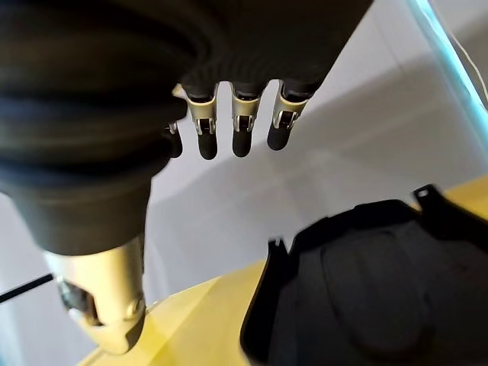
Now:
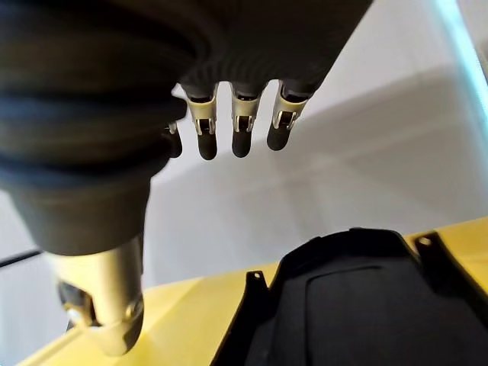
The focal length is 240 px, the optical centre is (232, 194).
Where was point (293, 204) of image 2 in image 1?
[297, 201]
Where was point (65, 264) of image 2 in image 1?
on the gripper
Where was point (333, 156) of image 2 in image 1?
[330, 150]
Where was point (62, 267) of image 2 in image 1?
on the gripper
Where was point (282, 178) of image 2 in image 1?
[284, 176]
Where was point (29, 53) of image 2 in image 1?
on the gripper
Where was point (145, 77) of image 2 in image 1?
on the gripper
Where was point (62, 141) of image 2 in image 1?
on the gripper
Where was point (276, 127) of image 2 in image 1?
on the gripper
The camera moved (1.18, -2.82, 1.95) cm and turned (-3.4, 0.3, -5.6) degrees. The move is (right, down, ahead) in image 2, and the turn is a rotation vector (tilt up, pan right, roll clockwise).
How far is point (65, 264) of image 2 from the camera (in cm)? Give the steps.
In image 1: it moves with the camera, so can't triangulate
Estimated depth ~ 7.2 cm
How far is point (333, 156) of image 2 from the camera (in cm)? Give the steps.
In image 1: (330, 150)
Lens distortion: small
Corrected for the turn = (330, 150) rotated by (3.4, -0.3, 5.6) degrees = (334, 145)
Parallax in y = 145 - 156 = -11 px
Pixels from centre = 145 - 194 = -49 px
Depth = (focal length * move down - pixels from centre * move ahead) / parallax = (240 * (-2.82) - (-49) * 1.95) / (-11) = (-676.8 - (-95.55)) / (-11) = -581.25 / (-11) = 52.8 cm
